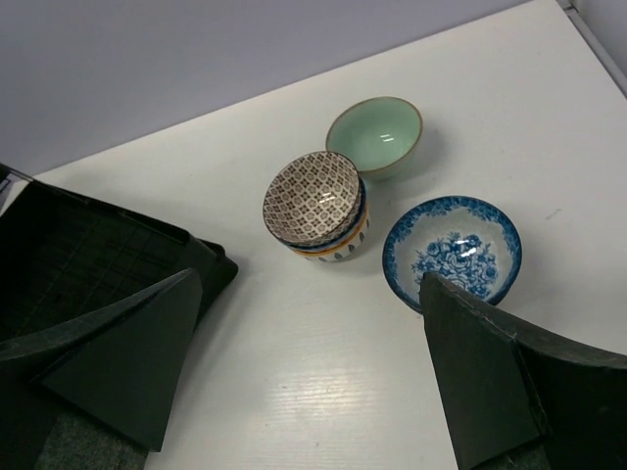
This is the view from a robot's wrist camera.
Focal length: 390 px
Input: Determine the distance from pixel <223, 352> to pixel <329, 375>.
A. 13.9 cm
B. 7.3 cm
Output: A. 13.9 cm
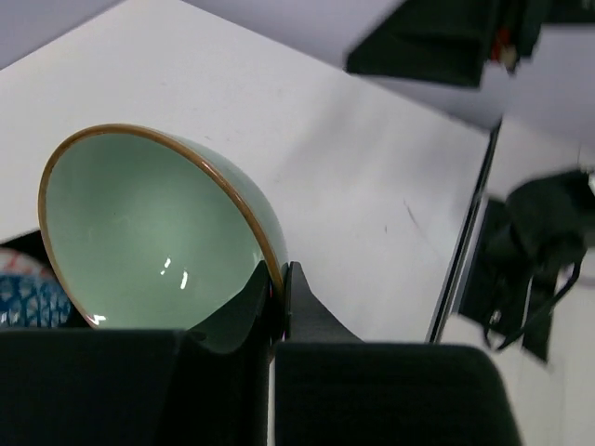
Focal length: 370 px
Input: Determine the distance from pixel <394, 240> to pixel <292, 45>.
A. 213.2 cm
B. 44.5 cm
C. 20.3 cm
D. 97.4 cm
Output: B. 44.5 cm
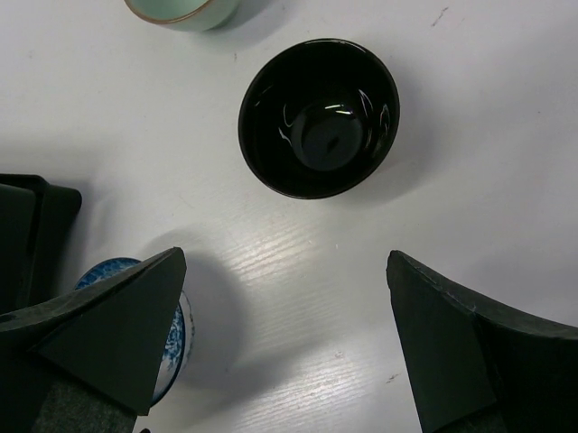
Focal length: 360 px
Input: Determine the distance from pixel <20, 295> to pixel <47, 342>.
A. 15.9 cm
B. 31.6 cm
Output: B. 31.6 cm
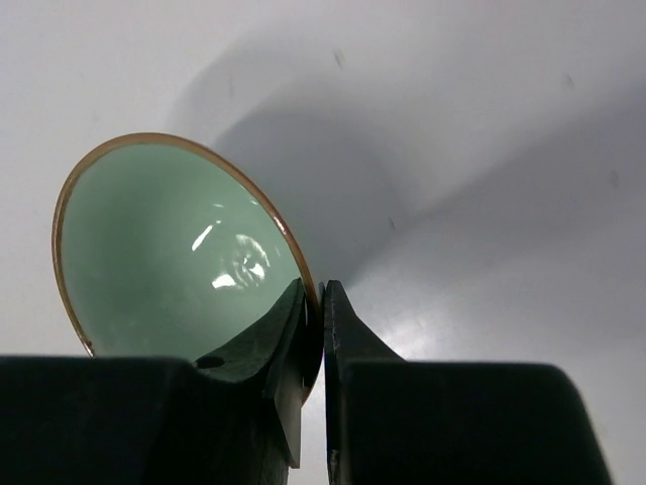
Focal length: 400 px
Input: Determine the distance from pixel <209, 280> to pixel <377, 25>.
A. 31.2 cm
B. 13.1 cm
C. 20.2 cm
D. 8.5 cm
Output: B. 13.1 cm
